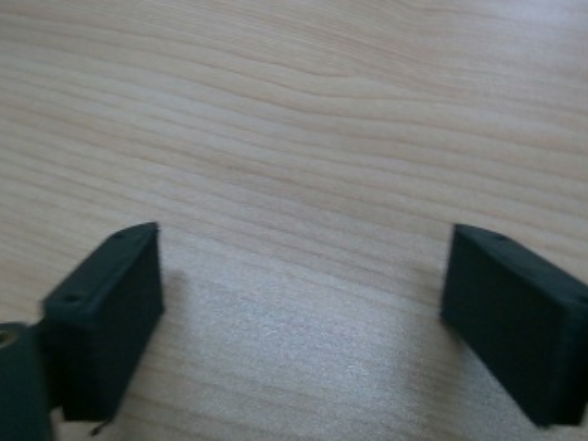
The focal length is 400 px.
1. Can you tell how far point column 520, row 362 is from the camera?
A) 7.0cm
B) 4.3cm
A
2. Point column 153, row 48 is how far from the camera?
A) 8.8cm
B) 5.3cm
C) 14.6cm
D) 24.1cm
C
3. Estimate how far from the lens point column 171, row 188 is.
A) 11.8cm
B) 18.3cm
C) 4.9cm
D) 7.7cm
A
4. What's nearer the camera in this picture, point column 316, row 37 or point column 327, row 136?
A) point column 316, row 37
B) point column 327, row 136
B
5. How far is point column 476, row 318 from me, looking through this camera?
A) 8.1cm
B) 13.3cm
A
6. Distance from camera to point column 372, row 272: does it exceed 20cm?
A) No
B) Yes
A
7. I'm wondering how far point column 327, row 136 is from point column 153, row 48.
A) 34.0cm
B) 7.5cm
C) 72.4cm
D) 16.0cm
B
